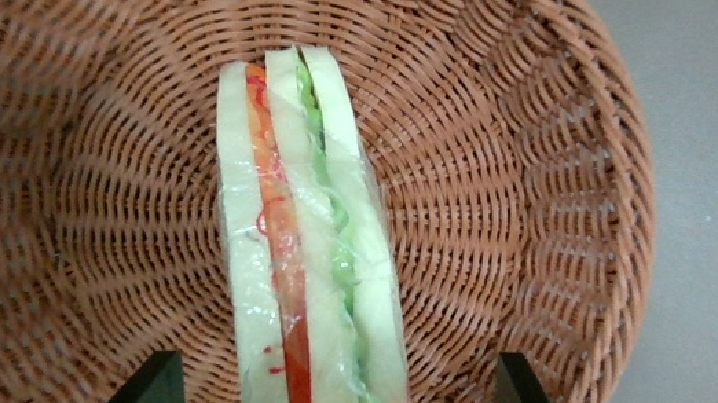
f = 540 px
Input: The sandwich near 310,295: lateral and vertical shift needed to align the TCP, in cm? Digits only. Positive means left and down.
Output: 0.9, -2.4
